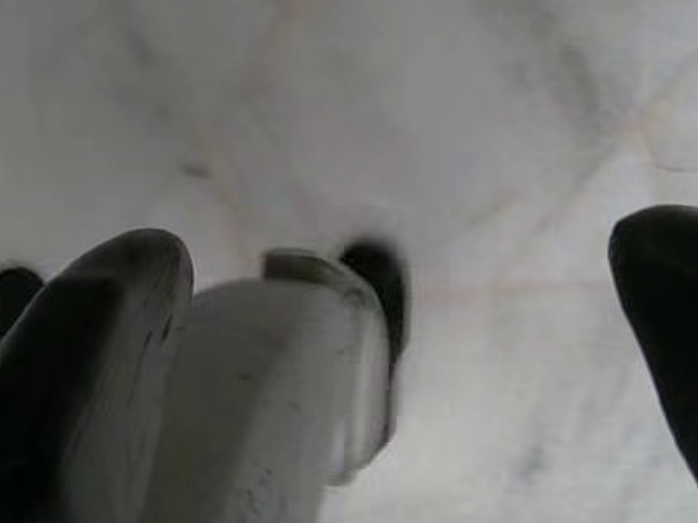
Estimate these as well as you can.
Depth reading at the spot at (218, 226)?
A) 632 mm
B) 163 mm
C) 1242 mm
D) 321 mm
Answer: A) 632 mm
Estimate the true distance between the spot at (277, 367) and the spot at (218, 226).
A) 49 mm
B) 481 mm
C) 225 mm
D) 105 mm
Answer: B) 481 mm
Given the spot at (277, 367) and the spot at (246, 482), return the one closer to the camera.
A) the spot at (277, 367)
B) the spot at (246, 482)
Answer: B) the spot at (246, 482)
The spot at (578, 198) is how far from the camera?
A) 295 mm
B) 614 mm
Answer: B) 614 mm
So how far away from us is the spot at (488, 158) in this picture?
A) 1004 mm
B) 613 mm
C) 1643 mm
Answer: B) 613 mm
Based on this photo, what's the distance between the spot at (246, 482) and the spot at (517, 393)?
A) 1410 mm
B) 876 mm
C) 544 mm
Answer: C) 544 mm
How far would I have to move to get from the spot at (488, 158) to the spot at (562, 430) in a straight line?
A) 258 mm
B) 1100 mm
C) 125 mm
D) 533 mm
Answer: A) 258 mm
Are the camera and the spot at (517, 393) separated by more than 410 mm?
A) Yes
B) No
Answer: A) Yes
